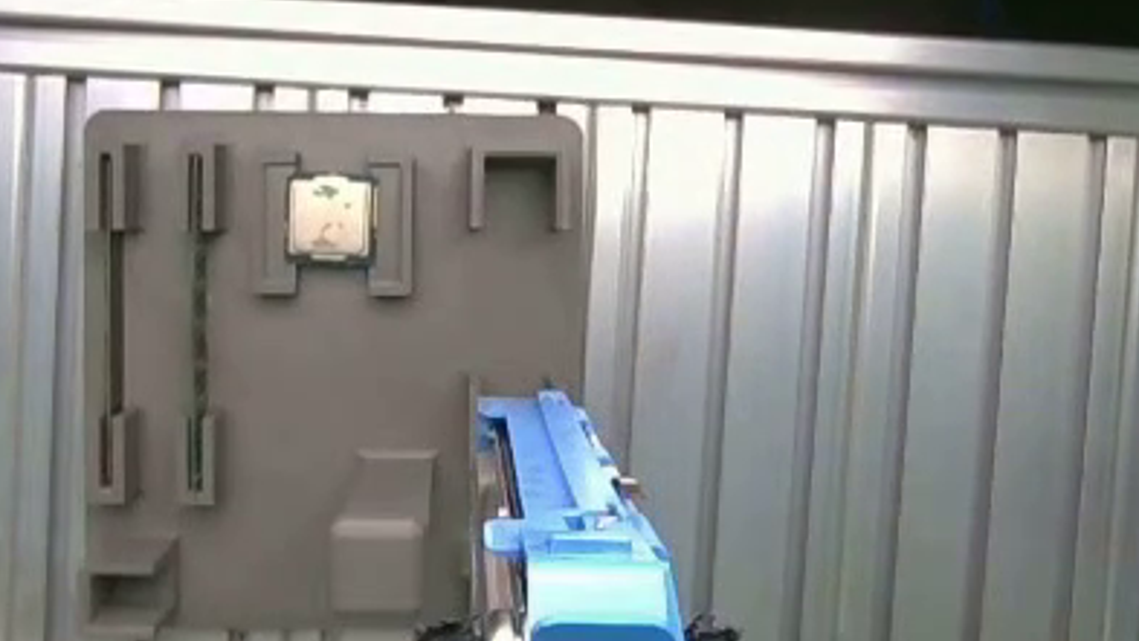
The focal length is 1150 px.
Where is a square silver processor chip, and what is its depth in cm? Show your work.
Position in the image: (328, 207)
Opposite edges: (331, 175), (331, 262)
Span in the image = 262 - 175 = 87 px
Physical span ≈ 3.5 cm
Distance from the camera = focal length * physical span / span in the image = 1150 * 3.5 / 87 = 46.3 cm
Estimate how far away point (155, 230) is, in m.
0.468
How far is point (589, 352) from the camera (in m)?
0.489
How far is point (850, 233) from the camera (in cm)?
49.0
